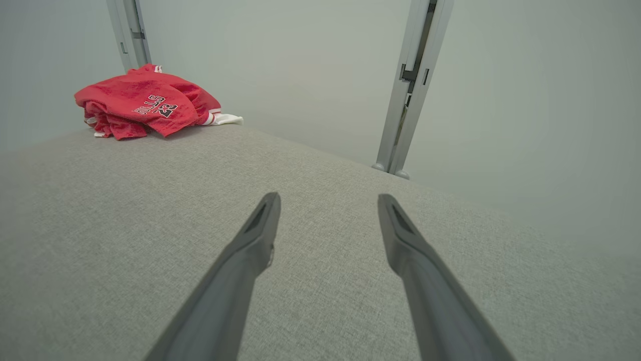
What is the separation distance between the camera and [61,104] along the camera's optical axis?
738mm

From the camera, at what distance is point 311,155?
432 mm

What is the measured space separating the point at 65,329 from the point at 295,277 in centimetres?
17.1

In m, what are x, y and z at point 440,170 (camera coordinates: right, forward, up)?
(0.311, 0.633, 0.023)

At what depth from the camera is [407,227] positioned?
0.09 m

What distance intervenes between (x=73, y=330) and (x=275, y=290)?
0.483 ft

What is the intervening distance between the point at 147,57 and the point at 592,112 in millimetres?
1374

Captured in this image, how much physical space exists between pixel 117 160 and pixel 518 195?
31.31 inches

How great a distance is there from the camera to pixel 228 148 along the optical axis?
411 mm

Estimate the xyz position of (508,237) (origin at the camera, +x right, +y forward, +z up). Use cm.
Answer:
(22.5, 29.0, -6.9)

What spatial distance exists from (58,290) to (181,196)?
0.435 ft

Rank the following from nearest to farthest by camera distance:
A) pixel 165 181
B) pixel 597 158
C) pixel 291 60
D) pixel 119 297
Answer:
pixel 119 297, pixel 165 181, pixel 597 158, pixel 291 60

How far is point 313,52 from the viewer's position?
2.157 ft

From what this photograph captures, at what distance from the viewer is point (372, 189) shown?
345mm

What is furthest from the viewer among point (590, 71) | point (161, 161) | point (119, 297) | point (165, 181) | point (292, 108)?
point (292, 108)

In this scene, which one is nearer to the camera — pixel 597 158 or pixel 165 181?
pixel 165 181

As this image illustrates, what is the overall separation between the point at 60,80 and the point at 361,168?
3.176ft

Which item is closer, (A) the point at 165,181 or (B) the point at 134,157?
(A) the point at 165,181

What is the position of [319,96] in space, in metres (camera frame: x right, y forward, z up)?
(-0.001, 0.704, 0.237)

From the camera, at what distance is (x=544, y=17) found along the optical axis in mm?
424

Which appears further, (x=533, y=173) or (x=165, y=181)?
(x=533, y=173)

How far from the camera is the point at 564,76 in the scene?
445 mm

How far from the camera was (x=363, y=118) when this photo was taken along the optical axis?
2.200ft
